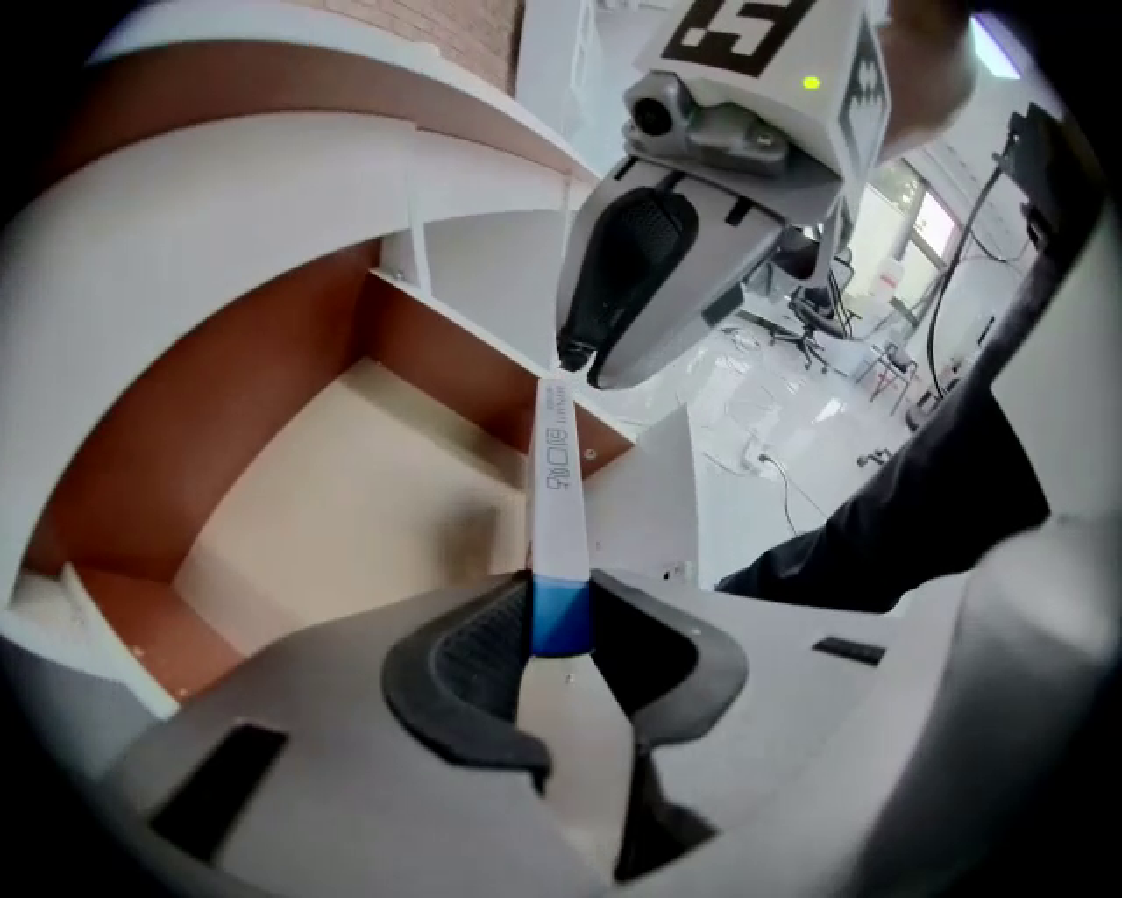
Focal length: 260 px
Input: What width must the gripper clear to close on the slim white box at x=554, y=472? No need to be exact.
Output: roughly 22 millimeters
